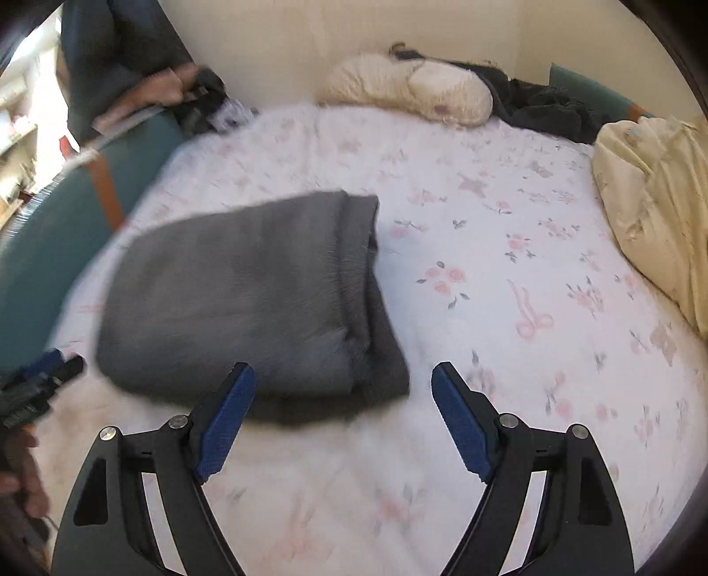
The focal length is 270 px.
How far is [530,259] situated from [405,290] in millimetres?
155

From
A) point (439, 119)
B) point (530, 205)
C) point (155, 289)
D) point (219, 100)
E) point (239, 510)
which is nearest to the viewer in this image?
point (239, 510)

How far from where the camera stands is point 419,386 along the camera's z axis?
0.197 m

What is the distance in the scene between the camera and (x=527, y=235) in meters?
0.276

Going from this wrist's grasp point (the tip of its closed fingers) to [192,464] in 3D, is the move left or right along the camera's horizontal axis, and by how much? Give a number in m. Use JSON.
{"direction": "left", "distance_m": 0.042}

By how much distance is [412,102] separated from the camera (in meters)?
0.574

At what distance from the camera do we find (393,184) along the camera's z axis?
38.0 cm

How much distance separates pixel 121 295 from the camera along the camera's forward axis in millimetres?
222

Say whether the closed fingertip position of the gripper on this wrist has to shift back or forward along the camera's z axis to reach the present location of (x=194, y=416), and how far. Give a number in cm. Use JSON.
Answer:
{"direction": "back", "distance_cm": 5.8}

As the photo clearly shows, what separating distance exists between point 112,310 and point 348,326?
9.91 inches

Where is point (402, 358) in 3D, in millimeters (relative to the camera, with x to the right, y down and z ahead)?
(44, 48, 197)

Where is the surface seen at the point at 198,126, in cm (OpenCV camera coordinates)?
(-53.2, -61.4, 76.1)

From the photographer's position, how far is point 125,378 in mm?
189

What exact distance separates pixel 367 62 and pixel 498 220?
791mm

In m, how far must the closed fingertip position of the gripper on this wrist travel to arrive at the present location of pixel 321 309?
0.078

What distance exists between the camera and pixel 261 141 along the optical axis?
2.014ft

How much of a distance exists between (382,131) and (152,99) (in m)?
0.681

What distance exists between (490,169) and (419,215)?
0.208 metres

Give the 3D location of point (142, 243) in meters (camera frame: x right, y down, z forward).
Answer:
(-0.238, -0.060, 0.256)

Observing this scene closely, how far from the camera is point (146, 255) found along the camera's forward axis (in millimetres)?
246

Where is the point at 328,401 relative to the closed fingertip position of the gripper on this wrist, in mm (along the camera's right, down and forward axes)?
(-12, 45, 68)

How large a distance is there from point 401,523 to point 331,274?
19.7 centimetres

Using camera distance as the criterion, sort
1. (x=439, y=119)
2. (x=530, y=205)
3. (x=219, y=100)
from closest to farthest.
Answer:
(x=530, y=205) → (x=439, y=119) → (x=219, y=100)

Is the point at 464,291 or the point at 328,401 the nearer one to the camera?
the point at 328,401

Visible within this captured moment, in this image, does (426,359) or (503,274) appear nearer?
(426,359)

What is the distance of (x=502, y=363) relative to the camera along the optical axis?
0.638ft

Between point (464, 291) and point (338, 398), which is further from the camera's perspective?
point (464, 291)
